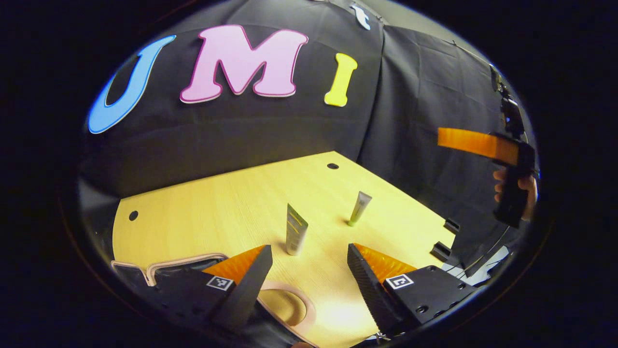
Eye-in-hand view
1. How far from the camera would you say point (191, 255) is? Tell me briefly.
Looking through the camera, point (191, 255) is about 9.9 inches away.
2. What is the Euclidean distance between point (324, 245) and point (217, 117)? Tell me briefly.
Point (217, 117) lies at a distance from point (324, 245) of about 20.7 inches.
3. How far does point (224, 195) sit from point (191, 255)? Tell me briefly.
The distance separating point (191, 255) and point (224, 195) is roughly 11.0 inches.
